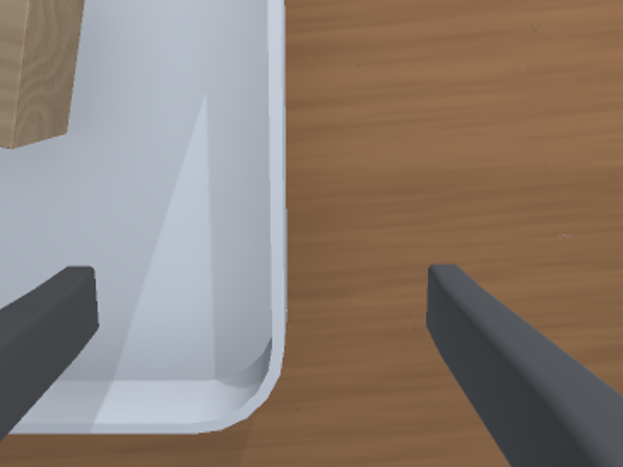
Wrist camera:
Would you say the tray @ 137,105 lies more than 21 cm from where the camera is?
yes

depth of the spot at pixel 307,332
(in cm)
30.0 cm

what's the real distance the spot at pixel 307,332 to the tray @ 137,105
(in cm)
11.9 cm

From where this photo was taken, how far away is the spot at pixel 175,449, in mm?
313 mm

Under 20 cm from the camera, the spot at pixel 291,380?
no

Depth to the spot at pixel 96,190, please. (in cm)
28.2 cm

